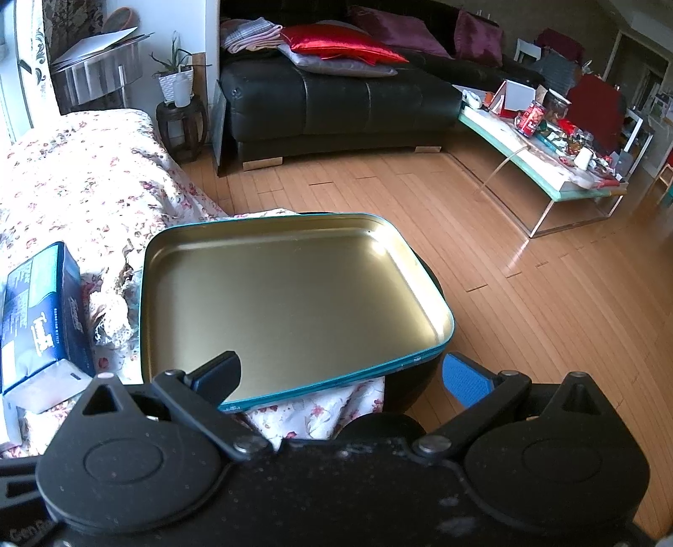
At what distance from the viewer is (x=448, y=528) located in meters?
0.034

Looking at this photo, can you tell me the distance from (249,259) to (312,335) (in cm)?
11.3

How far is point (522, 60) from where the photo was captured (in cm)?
257.4

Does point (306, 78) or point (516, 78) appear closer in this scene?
point (306, 78)

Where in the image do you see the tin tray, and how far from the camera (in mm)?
[290,299], 320 mm

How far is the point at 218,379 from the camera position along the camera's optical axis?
0.102 m

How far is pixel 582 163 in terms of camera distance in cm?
93.3

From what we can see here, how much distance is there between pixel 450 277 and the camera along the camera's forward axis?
886 millimetres

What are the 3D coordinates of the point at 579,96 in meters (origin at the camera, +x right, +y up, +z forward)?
(2.230, 1.714, 1.969)

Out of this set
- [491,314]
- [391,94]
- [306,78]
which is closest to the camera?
[491,314]

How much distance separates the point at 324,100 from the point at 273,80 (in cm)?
19.0

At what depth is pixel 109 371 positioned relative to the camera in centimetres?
21.8

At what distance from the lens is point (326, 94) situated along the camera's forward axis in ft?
3.084

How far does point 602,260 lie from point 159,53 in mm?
2055

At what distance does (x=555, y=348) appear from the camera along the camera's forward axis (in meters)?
0.765

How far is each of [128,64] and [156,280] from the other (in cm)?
89.1

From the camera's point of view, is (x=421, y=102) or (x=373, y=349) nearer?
(x=373, y=349)

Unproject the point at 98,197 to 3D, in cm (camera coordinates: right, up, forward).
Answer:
(-37.8, 12.1, 36.1)
